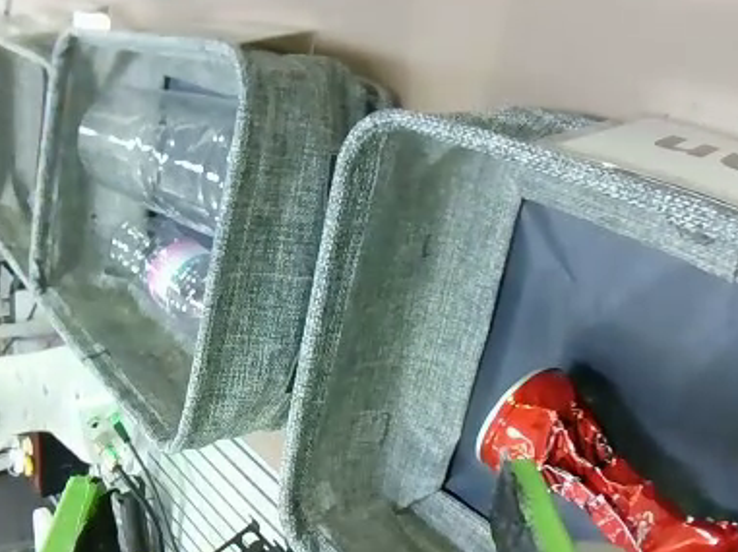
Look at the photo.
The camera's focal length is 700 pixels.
[request] Which is farther from the spot the photo was taken from, the spot at pixel x=159, y=208 or the red can @ x=613, y=481?
[reply] the spot at pixel x=159, y=208
[request] Is the Can basket @ x=380, y=345 nearer to the camera than the spot at pixel x=204, y=508, or the other way round?
[reply] the Can basket @ x=380, y=345
[request] What's farther from the viewpoint: the spot at pixel x=510, y=479 or the spot at pixel x=411, y=314?
[reply] the spot at pixel x=411, y=314
[request] What distance separates the spot at pixel x=159, y=208 from the spot at pixel x=258, y=332?
[reply] 23.6 cm
